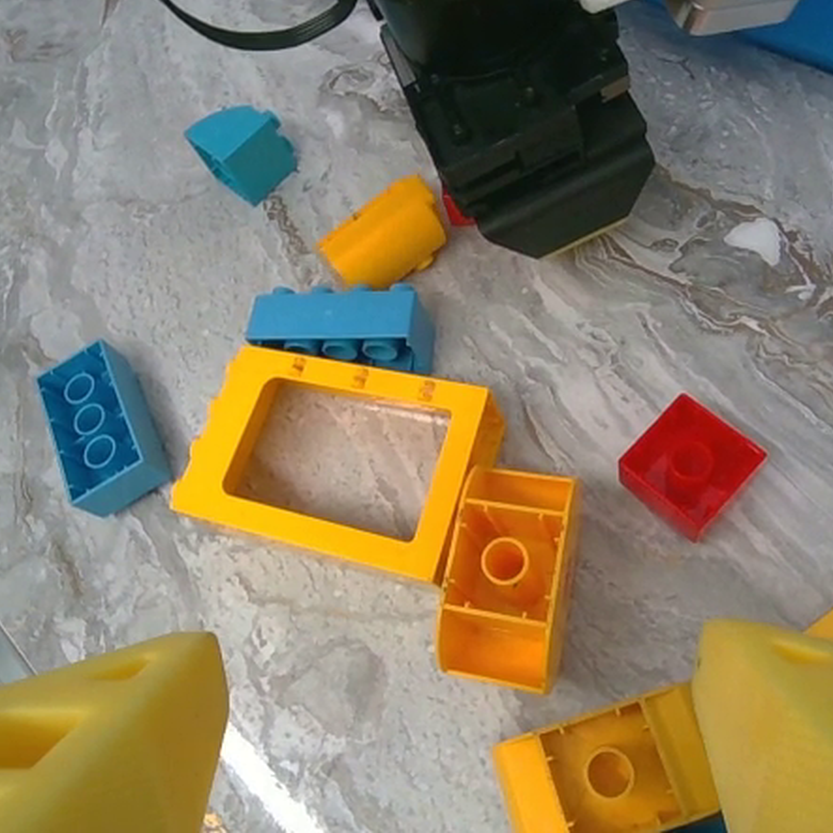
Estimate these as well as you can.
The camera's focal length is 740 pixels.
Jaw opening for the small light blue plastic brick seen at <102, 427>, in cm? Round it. A grasp on the small light blue plastic brick seen at <102, 427> requires a jaw opening of about 4 centimetres.
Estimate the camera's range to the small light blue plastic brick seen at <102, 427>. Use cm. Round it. Relative to the camera, the small light blue plastic brick seen at <102, 427> sits at a depth of 28 centimetres.
